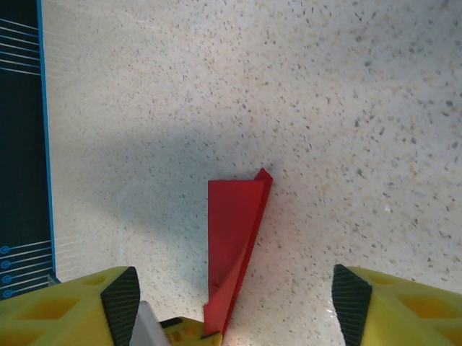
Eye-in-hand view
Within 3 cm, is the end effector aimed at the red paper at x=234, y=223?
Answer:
No.
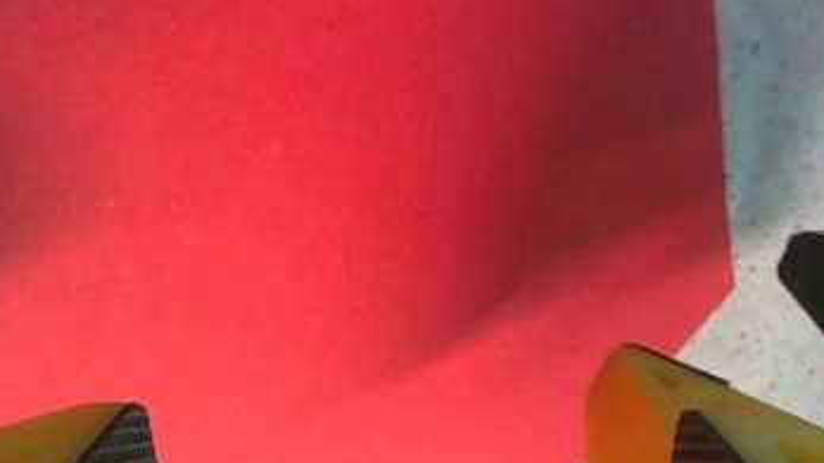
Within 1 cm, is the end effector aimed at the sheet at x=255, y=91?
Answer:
No.
